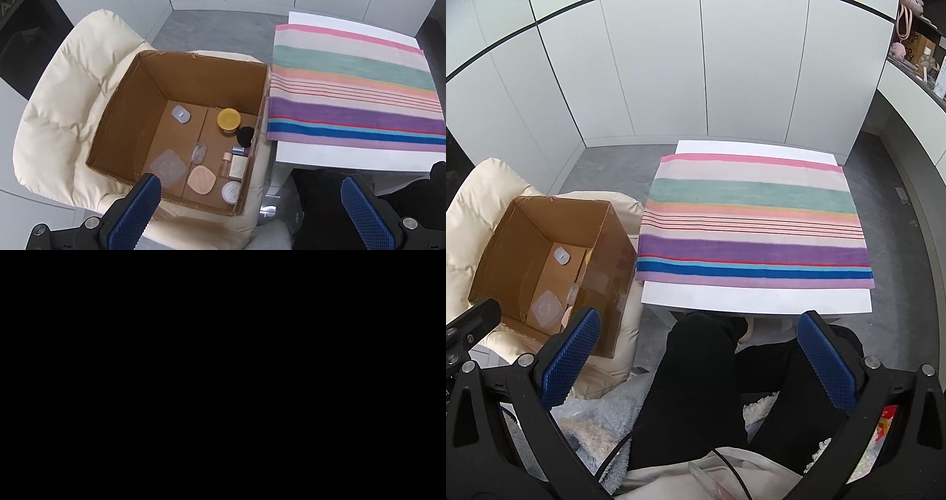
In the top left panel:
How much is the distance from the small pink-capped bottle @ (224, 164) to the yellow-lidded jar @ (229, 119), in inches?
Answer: Approx. 4.4 inches
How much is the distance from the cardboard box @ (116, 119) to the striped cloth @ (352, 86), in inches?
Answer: Approx. 24.1 inches
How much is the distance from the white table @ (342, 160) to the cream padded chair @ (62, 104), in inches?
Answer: Approx. 27.2 inches
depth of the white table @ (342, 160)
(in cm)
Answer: Approx. 49.0 centimeters
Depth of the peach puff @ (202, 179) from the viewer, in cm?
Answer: Approx. 50.2 centimeters
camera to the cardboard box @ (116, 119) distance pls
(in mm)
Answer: Approx. 411 millimeters
